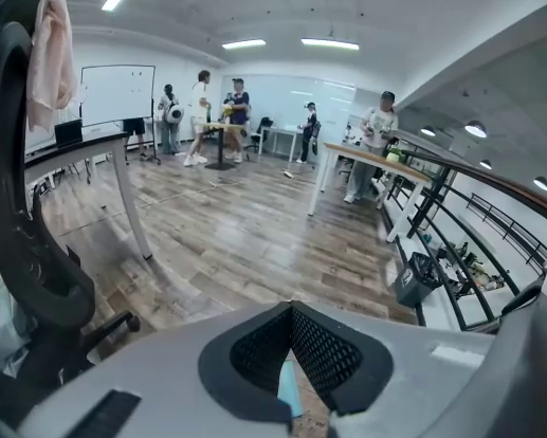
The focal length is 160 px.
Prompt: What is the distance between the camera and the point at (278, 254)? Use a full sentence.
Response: The point at (278, 254) lies at roughly 3.7 feet from the camera.

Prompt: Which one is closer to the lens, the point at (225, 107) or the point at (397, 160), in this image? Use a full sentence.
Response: For the point at (225, 107) versus the point at (397, 160), closer to the camera is the point at (397, 160).

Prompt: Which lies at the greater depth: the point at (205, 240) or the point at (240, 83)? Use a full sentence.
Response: Of the point at (205, 240) and the point at (240, 83), the more remote from the camera is the point at (240, 83).

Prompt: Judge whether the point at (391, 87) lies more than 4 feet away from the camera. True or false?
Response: True

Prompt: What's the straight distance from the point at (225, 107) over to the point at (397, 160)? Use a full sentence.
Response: distance from the point at (225, 107) to the point at (397, 160) is roughly 7.6 feet

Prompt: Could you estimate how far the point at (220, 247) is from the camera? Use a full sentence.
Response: The point at (220, 247) is at a depth of 3.6 feet.

